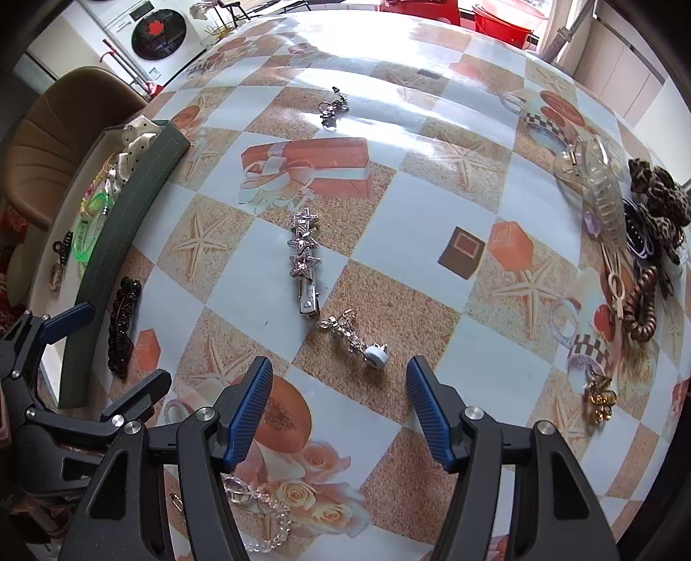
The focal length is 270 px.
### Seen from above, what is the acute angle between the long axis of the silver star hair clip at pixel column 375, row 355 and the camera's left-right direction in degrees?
40

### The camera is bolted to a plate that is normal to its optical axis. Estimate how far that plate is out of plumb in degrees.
73

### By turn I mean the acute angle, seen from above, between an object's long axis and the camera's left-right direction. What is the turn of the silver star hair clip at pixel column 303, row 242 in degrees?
83

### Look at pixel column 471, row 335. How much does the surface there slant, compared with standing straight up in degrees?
90

